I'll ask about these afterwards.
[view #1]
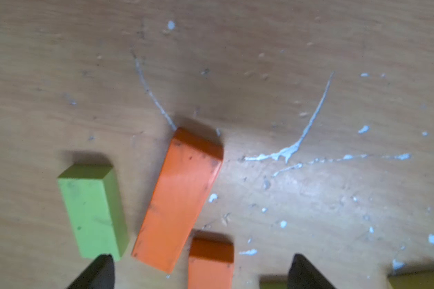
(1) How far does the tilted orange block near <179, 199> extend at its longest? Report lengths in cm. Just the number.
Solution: 9.4
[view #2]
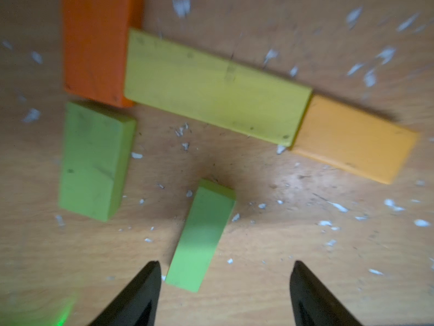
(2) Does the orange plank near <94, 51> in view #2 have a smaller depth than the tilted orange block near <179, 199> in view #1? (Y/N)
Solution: Y
